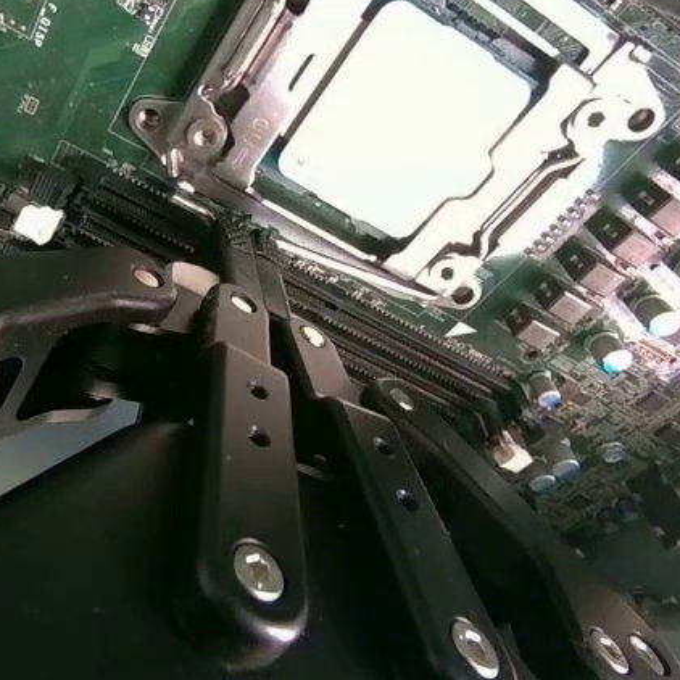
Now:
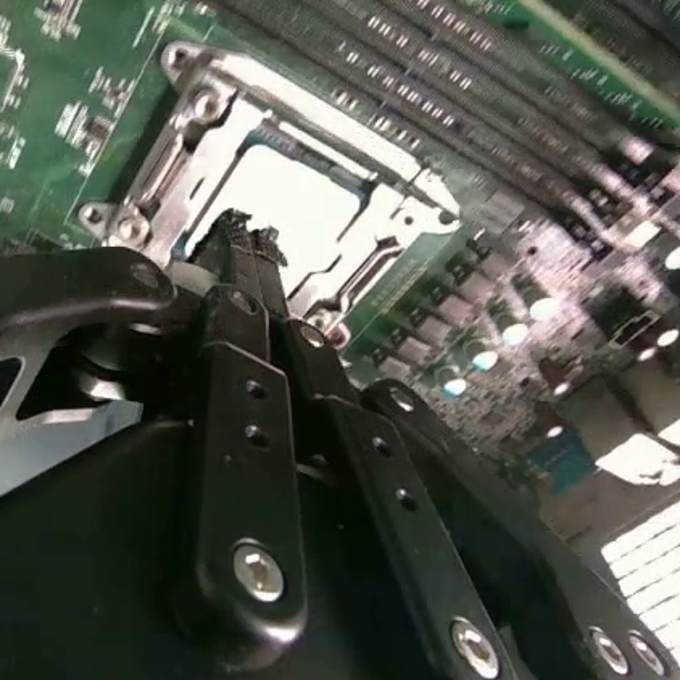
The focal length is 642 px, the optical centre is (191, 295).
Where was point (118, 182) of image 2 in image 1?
[187, 67]
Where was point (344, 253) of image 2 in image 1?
[496, 170]
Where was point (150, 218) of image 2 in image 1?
[231, 118]
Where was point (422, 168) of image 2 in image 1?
[621, 42]
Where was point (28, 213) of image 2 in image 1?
[59, 115]
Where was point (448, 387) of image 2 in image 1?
[608, 360]
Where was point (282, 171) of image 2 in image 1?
[426, 44]
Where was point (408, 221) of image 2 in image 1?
[594, 121]
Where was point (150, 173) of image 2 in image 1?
[237, 46]
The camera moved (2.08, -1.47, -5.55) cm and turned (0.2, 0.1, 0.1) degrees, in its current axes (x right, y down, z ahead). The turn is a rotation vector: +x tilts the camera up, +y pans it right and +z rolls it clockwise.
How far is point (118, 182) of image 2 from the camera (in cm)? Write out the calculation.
Match in image 1: (187, 67)
Lens distortion: small
With the camera's turn undone = (187, 67) rotated by (-0.2, -0.1, -0.1) degrees = (185, 70)
Disparity in y = 70 - 182 = -112 px
Pixels from centre = 70 - 295 = -225 px
Depth = (focal length * move down - pixels from centre * move ahead) / disparity = (642 * (-1.47) - (-225) * (-5.55)) / (-112) = (-943.74 - 1248.75) / (-112) = -2192.49 / (-112) = 19.6 cm
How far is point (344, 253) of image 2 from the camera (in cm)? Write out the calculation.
Match in image 1: (496, 170)
Lens distortion: small
With the camera's turn undone = (496, 170) rotated by (-0.2, -0.1, -0.1) degrees = (494, 172)
Disparity in x = 494 - 344 = 150 px
Pixels from centre = 494 - 191 = 303 px
Depth = (focal length * move right - pixels from centre * move ahead) / disparity = (642 * 2.08 - 303 * (-5.55)) / 150 = (1335.36 - (-1681.65)) / 150 = 3017.01 / 150 = 20.1 cm
